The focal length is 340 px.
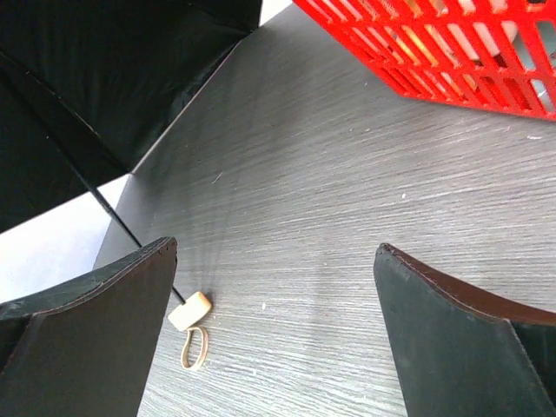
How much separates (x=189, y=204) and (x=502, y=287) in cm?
43.4

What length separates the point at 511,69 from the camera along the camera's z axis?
7.45 inches

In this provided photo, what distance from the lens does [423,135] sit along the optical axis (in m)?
0.29

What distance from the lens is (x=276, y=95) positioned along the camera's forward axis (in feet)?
1.57

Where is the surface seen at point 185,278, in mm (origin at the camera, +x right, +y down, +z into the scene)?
(-128, 96, 462)

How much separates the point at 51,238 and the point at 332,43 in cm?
71.7

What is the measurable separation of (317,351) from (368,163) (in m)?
0.17

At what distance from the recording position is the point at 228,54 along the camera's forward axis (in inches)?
26.75

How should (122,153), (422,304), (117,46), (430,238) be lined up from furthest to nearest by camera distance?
(122,153)
(117,46)
(430,238)
(422,304)

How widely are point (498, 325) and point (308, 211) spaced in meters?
0.28

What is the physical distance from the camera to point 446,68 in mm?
227

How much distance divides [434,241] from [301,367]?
0.15 m

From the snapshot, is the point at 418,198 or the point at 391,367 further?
the point at 418,198

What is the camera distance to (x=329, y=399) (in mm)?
255

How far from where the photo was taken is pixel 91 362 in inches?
3.32

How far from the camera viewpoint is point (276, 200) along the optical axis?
0.39 meters

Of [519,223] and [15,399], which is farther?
[519,223]

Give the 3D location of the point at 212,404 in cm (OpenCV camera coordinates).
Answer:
(-6.7, 19.5, 33.5)

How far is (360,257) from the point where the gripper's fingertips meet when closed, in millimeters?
153

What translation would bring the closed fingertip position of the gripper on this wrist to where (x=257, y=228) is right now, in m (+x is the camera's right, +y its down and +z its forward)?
(-0.022, 0.005, 0.245)

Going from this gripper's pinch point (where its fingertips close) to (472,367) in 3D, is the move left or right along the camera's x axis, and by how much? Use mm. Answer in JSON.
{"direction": "right", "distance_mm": 45}

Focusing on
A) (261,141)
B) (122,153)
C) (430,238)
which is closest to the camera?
(430,238)

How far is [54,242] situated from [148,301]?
30.95 inches

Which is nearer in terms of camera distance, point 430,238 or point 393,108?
point 430,238

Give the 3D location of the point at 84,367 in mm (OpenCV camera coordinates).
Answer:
(-47, 38, 81)

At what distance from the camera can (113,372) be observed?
0.313 ft

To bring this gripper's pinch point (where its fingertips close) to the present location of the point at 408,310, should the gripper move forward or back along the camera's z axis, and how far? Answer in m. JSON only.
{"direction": "back", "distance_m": 0.040}
